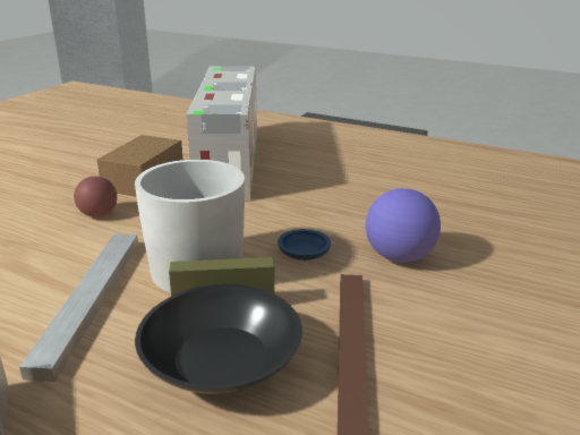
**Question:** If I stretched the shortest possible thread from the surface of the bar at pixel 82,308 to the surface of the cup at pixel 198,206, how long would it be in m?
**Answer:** 0.025 metres.

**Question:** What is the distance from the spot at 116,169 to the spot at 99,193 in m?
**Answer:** 0.069 metres.

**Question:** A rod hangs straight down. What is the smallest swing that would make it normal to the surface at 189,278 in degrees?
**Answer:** 90°.

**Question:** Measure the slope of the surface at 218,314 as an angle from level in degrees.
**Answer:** 41°.

